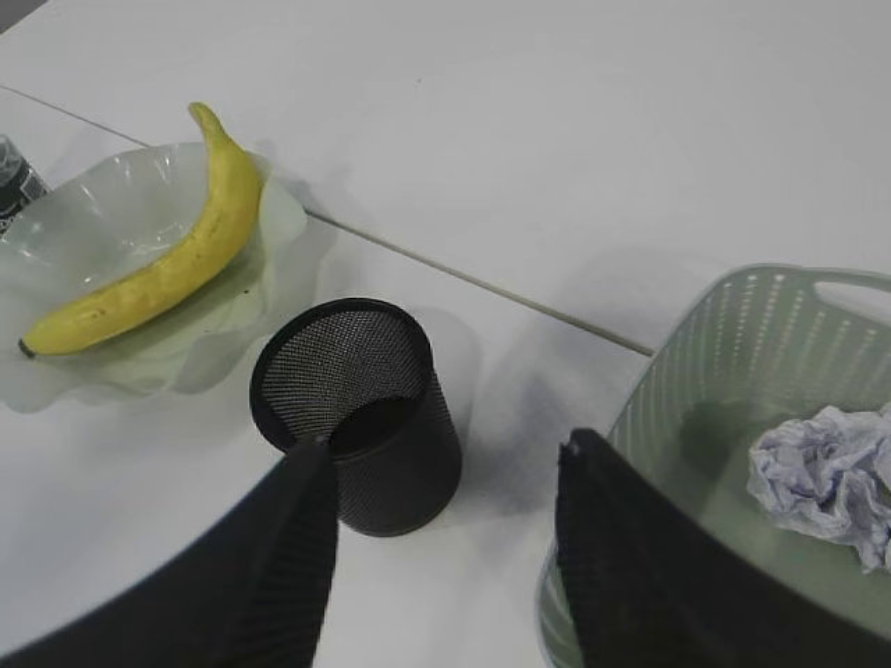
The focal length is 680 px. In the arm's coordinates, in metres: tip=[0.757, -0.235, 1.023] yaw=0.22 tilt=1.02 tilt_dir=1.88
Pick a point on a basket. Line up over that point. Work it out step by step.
Basket: at (762, 354)
Spot straight below the gripper: (512, 644)
Error right in the image ~ 0.139 m
Error up in the image ~ 0.127 m
Image right, in the arm's axes = (cos(yaw), sin(yaw)) = (cos(0.22), sin(0.22)) = (0.976, 0.218)
Image up, in the arm's axes = (-sin(yaw), cos(yaw)) = (-0.218, 0.976)
Move = error right * image right + error up * image up = 0.139 * (0.976, 0.218) + 0.127 * (-0.218, 0.976) = (0.108, 0.154) m
Target = tip + move = (0.757, -0.235) + (0.108, 0.154) = (0.865, -0.081) m
Length of the move = sqrt(0.108**2 + 0.154**2) = 0.188 m
Lined up already (within 0.02 m)? 0.188 >= 0.02, so no
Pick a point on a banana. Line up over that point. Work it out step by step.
Banana: at (119, 306)
Spot straight below the gripper: (512, 644)
Error right in the image ~ -0.237 m
Error up in the image ~ 0.202 m
Image right, in the arm's axes = (cos(yaw), sin(yaw)) = (cos(0.22), sin(0.22)) = (0.976, 0.218)
Image up, in the arm's axes = (-sin(yaw), cos(yaw)) = (-0.218, 0.976)
Move = error right * image right + error up * image up = -0.237 * (0.976, 0.218) + 0.202 * (-0.218, 0.976) = (-0.275, 0.145) m
Target = tip + move = (0.757, -0.235) + (-0.275, 0.145) = (0.482, -0.090) m
Length of the move = sqrt((-0.275)**2 + 0.145**2) = 0.311 m
Lined up already (within 0.02 m)? 0.311 >= 0.02, so no
